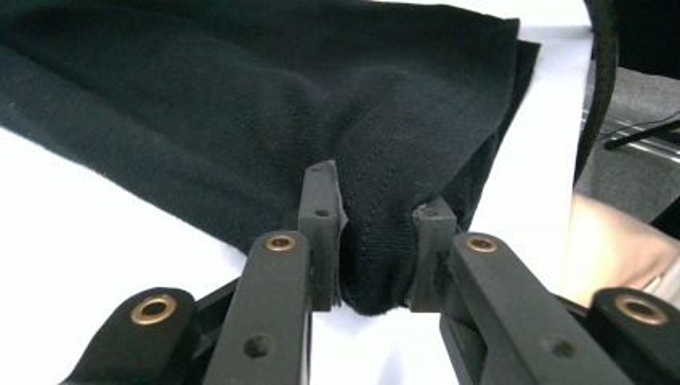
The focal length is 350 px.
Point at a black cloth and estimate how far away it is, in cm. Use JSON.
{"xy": [199, 97], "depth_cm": 17.3}
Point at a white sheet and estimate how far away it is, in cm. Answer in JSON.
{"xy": [93, 246], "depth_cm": 13.9}
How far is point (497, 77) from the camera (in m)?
0.17
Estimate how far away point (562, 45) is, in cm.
20.2
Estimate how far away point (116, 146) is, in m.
0.15
